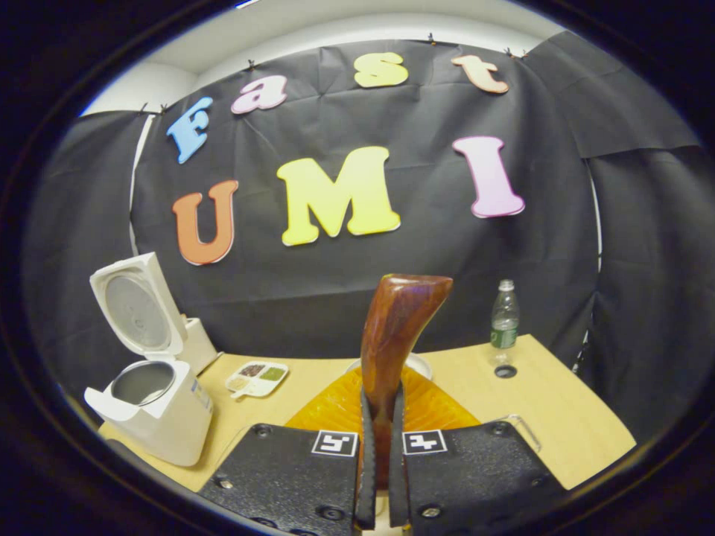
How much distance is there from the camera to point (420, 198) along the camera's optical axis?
65.5 centimetres

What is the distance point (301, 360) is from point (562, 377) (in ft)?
2.226

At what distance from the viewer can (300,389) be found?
0.487 metres

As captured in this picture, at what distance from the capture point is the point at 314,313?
719 mm

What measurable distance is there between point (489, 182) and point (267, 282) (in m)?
0.770

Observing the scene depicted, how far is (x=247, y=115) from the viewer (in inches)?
24.95

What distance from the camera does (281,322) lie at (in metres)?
0.729

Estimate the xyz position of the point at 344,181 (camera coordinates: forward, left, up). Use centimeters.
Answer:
(67.1, 4.2, 29.1)

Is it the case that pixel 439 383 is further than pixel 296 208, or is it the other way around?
pixel 296 208

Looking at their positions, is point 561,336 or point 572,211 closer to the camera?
point 572,211

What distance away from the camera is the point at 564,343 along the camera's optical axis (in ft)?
2.060

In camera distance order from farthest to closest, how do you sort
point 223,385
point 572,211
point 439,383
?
1. point 572,211
2. point 223,385
3. point 439,383

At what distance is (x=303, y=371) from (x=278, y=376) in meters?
0.070

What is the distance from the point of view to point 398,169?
654mm

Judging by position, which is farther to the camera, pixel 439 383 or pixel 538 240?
pixel 538 240

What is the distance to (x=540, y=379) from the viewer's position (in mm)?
343

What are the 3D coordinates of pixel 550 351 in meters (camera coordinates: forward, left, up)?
(0.642, -0.734, -0.367)

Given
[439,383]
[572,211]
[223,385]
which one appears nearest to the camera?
[439,383]

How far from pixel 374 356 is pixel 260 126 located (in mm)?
887

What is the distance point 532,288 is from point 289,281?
2.556ft

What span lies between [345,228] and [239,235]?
346 mm

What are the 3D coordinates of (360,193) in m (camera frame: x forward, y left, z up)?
(0.674, -0.005, 0.248)

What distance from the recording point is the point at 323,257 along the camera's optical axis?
701mm
